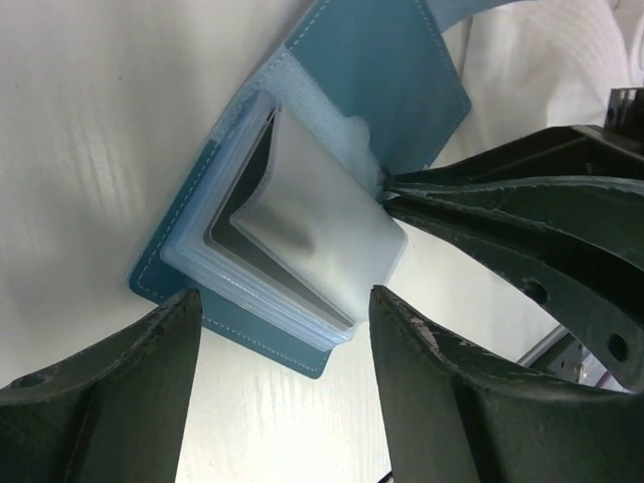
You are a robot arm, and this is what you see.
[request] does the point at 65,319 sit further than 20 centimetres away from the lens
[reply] no
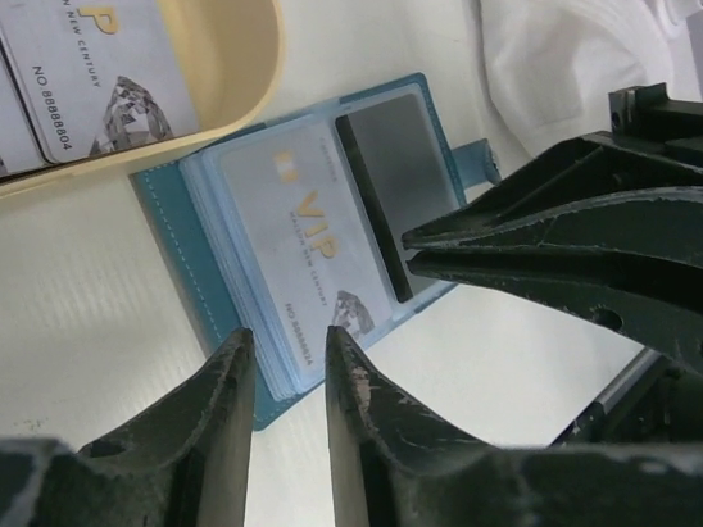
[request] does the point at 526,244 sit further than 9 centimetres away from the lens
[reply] yes
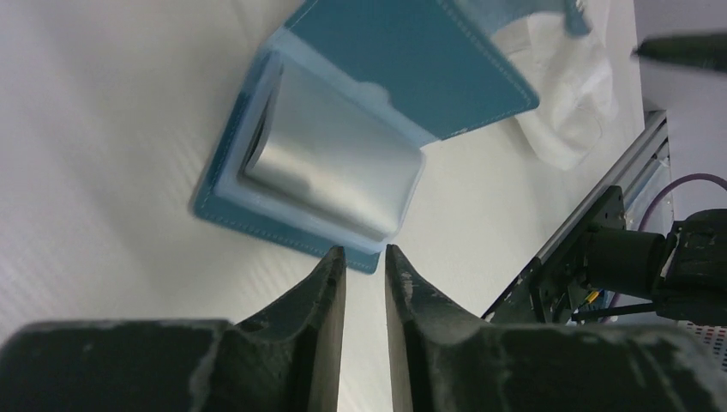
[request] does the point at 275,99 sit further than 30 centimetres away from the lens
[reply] no
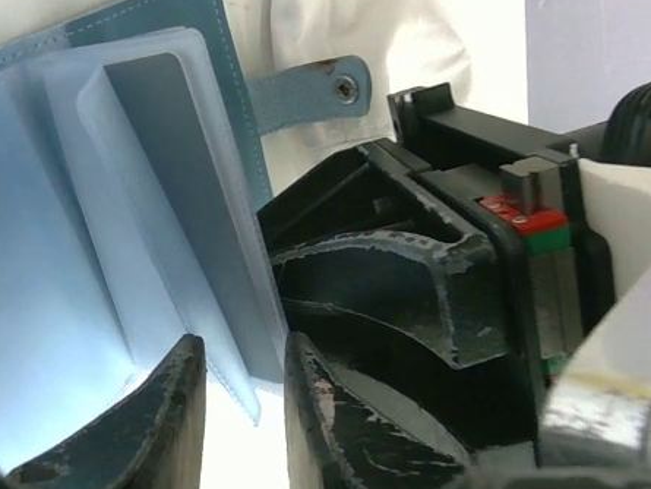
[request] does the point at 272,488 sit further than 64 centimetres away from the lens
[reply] no
